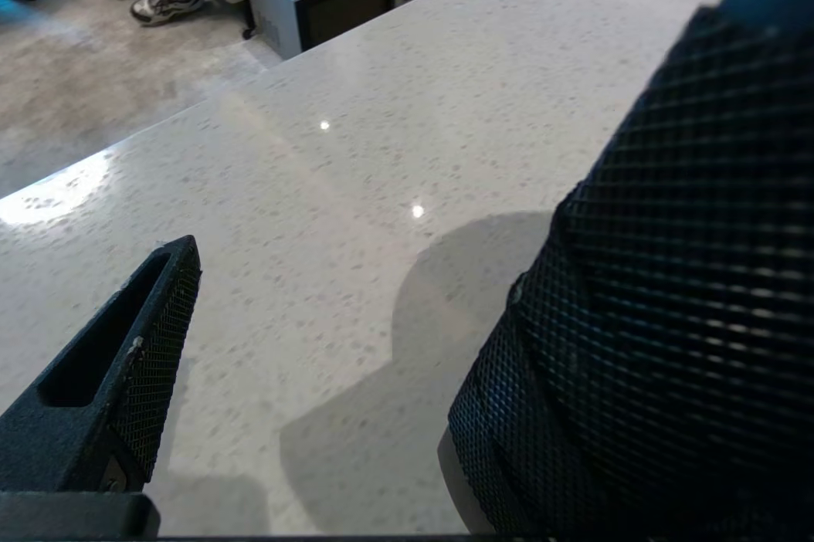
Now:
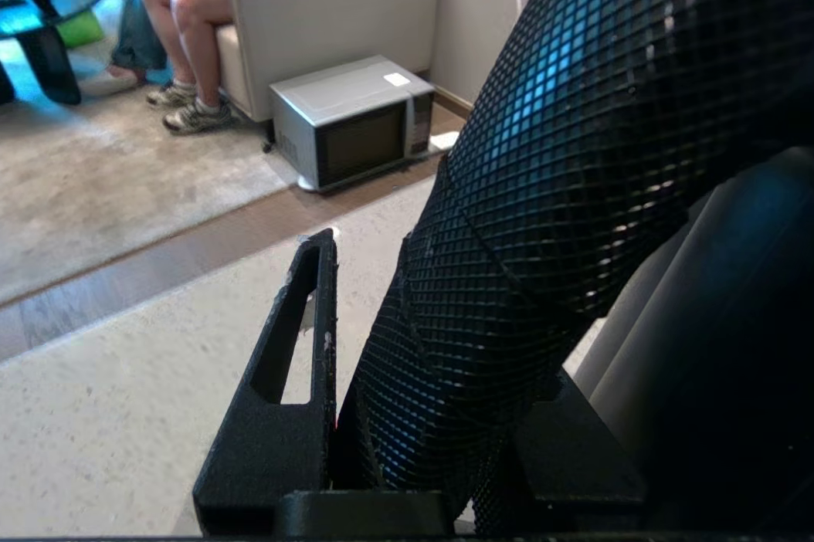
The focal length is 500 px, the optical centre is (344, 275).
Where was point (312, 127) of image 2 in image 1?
[292, 1]
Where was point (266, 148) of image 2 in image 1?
[245, 34]
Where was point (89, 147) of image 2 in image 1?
[55, 46]
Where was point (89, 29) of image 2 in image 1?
out of view
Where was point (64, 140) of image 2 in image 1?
[28, 41]
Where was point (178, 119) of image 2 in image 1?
[146, 8]
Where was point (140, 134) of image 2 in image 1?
[108, 28]
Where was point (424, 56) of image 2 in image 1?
out of view
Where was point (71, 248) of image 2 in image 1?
[54, 155]
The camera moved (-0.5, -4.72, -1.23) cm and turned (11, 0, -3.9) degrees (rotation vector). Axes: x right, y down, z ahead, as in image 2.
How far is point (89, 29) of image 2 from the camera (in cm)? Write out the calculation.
Match in image 1: out of view, so can't triangulate
Depth by eye ≈ 258.1 cm
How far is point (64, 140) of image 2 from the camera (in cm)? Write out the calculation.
Match in image 1: (28, 41)
Lens distortion: small
Without the rotation = (28, 41) rotated by (-11, 0, 3.9) degrees = (62, 131)
Parallax in y = 131 - 140 = -9 px, too small to triangulate
Depth by eye ≈ 200.8 cm
